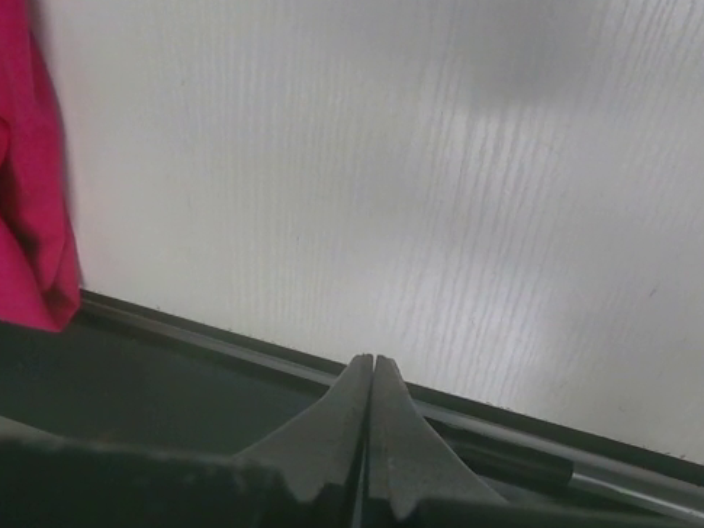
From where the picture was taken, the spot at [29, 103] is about 0.244m away.
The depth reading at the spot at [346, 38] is 0.211m.
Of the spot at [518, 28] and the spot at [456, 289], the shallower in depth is the spot at [518, 28].
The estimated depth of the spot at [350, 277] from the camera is 0.267m.
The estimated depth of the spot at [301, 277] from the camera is 0.273m.
